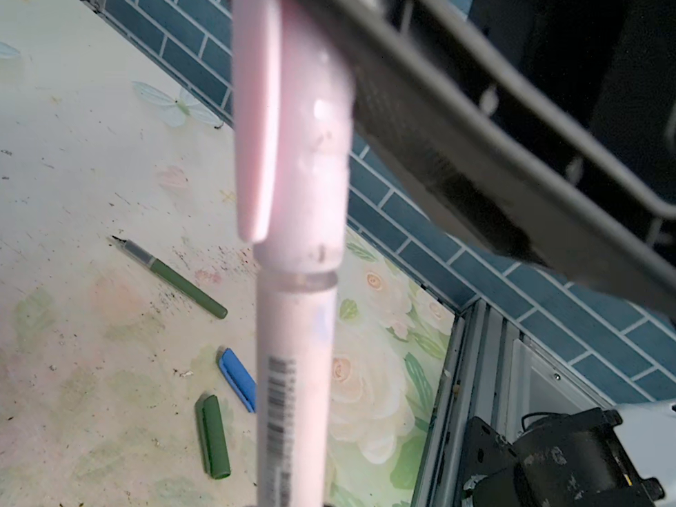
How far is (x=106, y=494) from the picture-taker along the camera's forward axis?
286 mm

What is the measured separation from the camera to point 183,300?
1.350 feet

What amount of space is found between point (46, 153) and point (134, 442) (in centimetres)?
27.9

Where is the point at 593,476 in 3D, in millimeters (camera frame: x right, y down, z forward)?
(176, 146, 347)

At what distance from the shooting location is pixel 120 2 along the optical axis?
2.228 feet

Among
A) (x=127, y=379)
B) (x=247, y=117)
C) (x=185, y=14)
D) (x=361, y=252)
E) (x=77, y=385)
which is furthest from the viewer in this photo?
(x=185, y=14)

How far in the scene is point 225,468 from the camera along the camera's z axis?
1.096ft

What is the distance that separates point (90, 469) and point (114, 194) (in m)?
0.248

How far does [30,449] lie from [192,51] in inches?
22.39

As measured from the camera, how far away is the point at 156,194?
18.59 inches

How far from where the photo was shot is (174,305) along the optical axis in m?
0.402

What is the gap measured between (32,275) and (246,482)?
22.7 centimetres

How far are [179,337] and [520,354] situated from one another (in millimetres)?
476

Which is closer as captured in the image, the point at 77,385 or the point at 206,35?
the point at 77,385

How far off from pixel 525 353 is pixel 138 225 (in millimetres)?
533

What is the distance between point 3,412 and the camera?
27.8 centimetres

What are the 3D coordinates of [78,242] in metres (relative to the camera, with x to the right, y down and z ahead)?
(-0.230, -0.009, 0.384)

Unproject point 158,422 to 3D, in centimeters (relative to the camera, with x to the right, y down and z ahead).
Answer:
(-13.6, 11.8, 33.3)

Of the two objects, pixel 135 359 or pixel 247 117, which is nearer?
pixel 247 117

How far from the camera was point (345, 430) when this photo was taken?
0.427m

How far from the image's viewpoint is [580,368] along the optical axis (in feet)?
2.312

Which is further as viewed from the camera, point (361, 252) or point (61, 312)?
point (361, 252)

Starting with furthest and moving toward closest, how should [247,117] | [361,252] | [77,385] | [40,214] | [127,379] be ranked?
[361,252]
[40,214]
[127,379]
[77,385]
[247,117]
